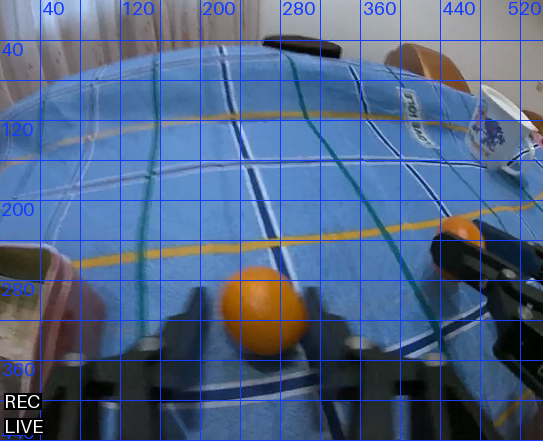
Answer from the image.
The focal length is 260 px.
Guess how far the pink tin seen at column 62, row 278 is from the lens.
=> ~8.1cm
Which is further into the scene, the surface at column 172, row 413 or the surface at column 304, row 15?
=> the surface at column 304, row 15
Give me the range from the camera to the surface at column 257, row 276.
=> ~10.4cm
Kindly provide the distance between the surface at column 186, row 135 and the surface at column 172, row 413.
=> ~22.0cm
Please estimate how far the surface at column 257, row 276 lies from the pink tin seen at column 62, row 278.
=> ~8.4cm
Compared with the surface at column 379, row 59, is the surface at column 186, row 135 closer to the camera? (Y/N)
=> Y
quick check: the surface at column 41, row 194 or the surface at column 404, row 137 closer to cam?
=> the surface at column 41, row 194
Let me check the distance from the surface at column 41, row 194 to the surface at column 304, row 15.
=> ~246.6cm
